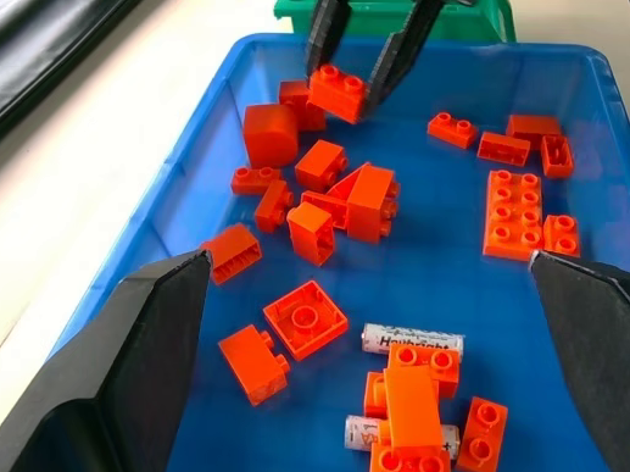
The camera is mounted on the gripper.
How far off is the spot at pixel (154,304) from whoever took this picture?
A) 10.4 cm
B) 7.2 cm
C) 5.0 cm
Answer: B
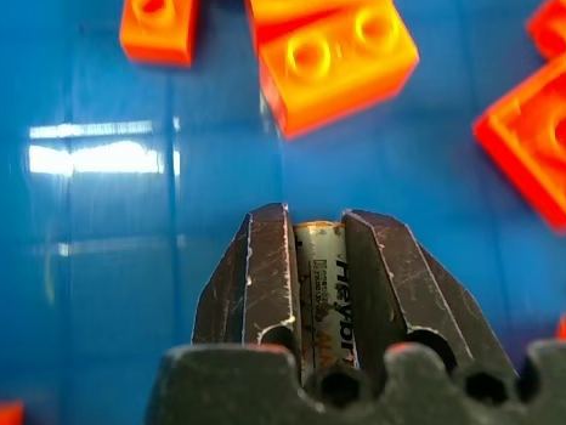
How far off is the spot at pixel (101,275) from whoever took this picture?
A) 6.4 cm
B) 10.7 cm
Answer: B
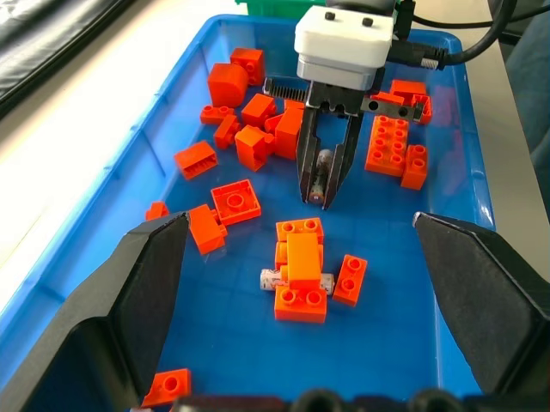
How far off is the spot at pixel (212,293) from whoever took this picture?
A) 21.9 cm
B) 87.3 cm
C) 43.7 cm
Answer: A
